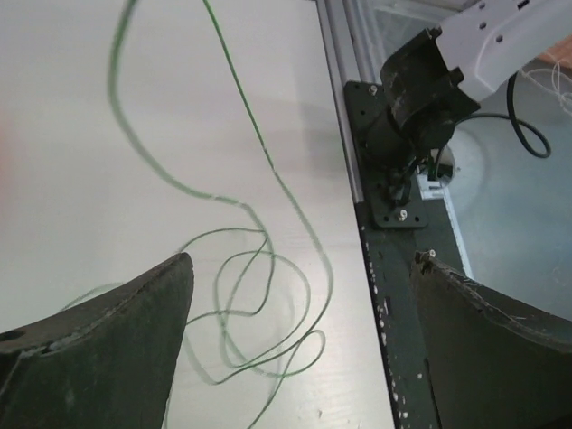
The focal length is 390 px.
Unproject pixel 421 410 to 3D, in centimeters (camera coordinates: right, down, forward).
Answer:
(12.8, 18.4, 35.7)

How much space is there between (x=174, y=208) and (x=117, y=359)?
0.290 meters

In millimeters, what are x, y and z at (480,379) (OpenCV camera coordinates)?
(46, 39, 88)

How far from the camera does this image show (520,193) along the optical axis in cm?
51.0

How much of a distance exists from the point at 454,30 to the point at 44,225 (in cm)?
38.0

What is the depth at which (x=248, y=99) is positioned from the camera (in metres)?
0.445

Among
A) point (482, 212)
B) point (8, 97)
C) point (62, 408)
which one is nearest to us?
point (62, 408)

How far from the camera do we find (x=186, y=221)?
14.51 inches

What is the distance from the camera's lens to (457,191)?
0.480 metres

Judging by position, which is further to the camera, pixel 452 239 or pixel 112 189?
pixel 452 239

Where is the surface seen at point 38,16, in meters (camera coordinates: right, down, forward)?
(-0.256, -0.205, 0.412)

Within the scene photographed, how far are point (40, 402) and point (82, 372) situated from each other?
1.2cm

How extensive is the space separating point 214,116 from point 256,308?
8.23 inches

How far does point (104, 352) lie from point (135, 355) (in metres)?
0.016

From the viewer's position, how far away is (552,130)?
0.587 m

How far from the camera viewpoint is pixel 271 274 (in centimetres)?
37.1

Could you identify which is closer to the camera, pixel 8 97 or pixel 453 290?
pixel 453 290

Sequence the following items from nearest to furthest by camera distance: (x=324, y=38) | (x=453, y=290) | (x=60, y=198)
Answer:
(x=453, y=290) < (x=60, y=198) < (x=324, y=38)

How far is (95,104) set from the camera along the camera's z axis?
39.0cm

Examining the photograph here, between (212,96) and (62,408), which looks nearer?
(62,408)

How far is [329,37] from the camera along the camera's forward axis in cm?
52.5

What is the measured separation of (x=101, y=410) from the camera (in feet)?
0.277

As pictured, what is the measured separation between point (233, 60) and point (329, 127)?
0.138 metres
